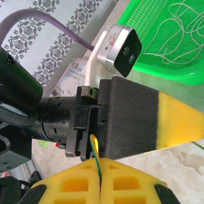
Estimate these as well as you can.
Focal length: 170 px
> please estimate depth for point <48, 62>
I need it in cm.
66.4 cm, roughly.
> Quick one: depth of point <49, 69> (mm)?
That's 678 mm.
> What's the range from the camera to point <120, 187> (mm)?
Looks like 71 mm.
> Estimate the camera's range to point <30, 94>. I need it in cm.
Close to 16.1 cm.
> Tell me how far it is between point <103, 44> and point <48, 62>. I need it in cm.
roughly 55.6 cm
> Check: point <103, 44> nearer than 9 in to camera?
Yes.
